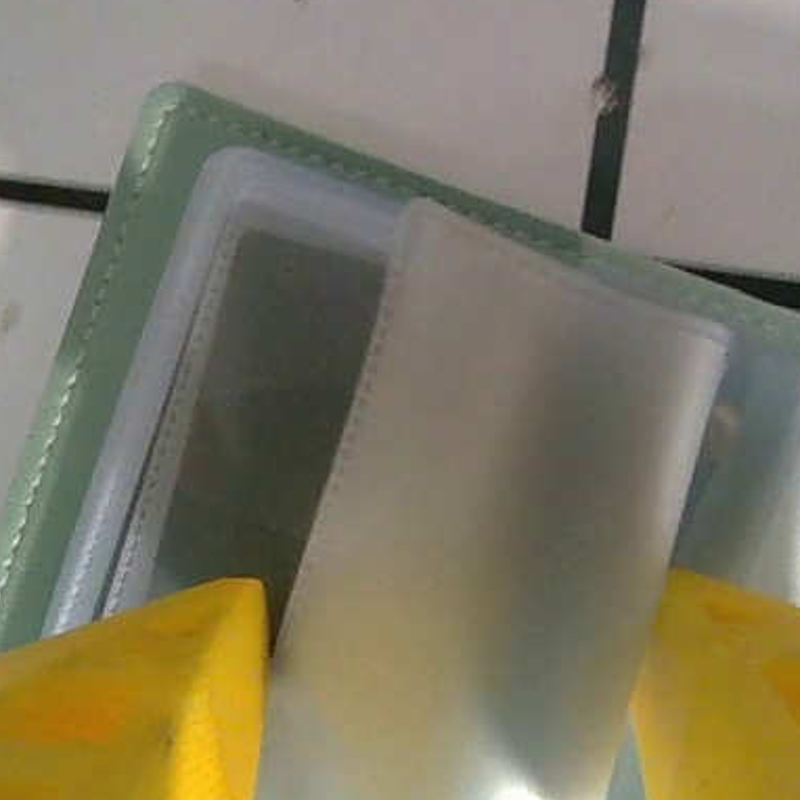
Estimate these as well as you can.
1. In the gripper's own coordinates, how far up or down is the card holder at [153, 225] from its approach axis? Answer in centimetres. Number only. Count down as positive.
-3.3
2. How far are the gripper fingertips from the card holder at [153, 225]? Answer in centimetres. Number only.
6.4
